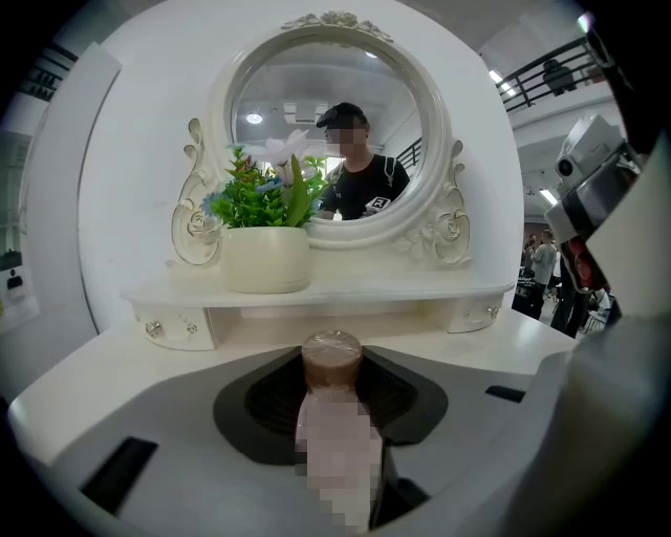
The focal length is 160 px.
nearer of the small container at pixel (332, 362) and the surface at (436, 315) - the small container at pixel (332, 362)
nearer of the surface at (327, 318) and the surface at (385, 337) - the surface at (385, 337)
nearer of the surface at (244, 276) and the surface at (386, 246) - the surface at (244, 276)
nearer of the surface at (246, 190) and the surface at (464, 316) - the surface at (246, 190)
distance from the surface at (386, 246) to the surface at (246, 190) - 25.3 cm
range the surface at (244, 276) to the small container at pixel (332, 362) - 14.8 cm
